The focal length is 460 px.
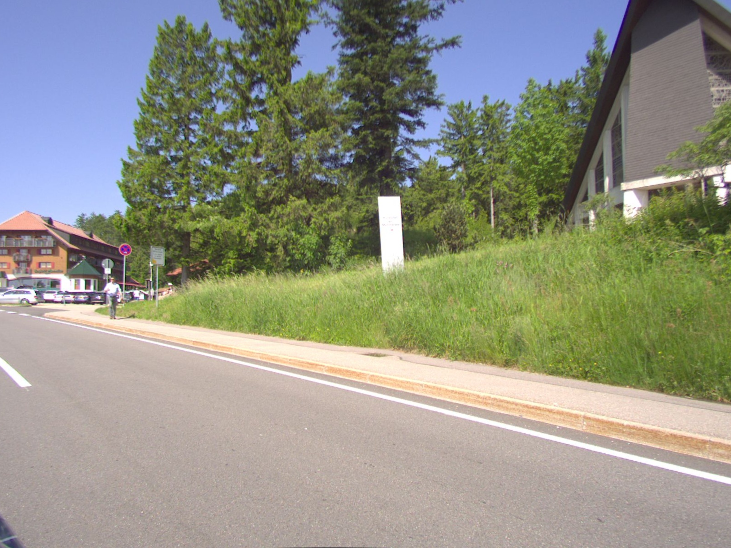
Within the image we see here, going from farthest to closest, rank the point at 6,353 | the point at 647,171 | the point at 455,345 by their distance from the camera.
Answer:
the point at 647,171
the point at 6,353
the point at 455,345

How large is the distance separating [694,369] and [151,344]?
36.1 ft

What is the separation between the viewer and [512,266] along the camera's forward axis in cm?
1046

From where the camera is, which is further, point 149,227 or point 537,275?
point 149,227

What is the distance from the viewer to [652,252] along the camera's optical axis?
869 cm

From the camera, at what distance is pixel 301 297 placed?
46.6 ft

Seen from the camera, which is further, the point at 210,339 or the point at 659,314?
the point at 210,339

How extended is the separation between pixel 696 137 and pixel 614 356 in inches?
170

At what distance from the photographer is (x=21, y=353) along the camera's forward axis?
938 cm

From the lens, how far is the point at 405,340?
9.75m

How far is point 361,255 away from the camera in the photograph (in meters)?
27.5

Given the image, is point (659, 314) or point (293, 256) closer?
point (659, 314)

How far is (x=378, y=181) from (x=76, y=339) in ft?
57.2

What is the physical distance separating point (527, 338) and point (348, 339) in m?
4.32

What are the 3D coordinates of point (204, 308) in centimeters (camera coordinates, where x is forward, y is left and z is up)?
(1582, 573, -120)

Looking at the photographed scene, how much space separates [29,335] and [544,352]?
563 inches

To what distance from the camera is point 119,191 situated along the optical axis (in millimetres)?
27114

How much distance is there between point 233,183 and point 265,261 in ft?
15.9

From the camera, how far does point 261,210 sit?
25.3 m

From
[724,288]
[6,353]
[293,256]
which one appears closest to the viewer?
[724,288]

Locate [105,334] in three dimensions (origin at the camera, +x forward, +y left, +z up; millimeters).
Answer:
(13795, 8177, -1854)

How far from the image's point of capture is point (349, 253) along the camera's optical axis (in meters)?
26.3

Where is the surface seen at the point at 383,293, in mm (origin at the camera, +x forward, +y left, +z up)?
(11399, -416, -485)
